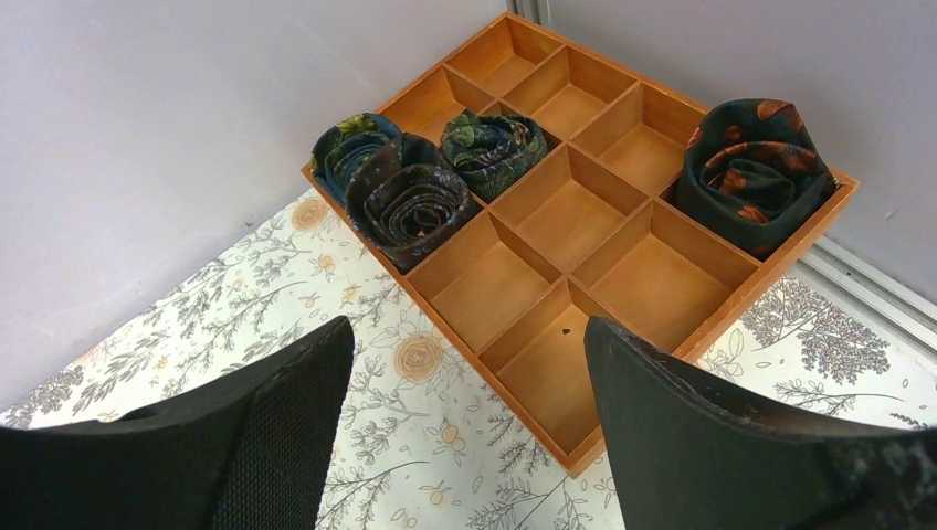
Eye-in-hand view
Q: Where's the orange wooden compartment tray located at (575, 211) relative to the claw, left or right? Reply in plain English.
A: Right, that's it.
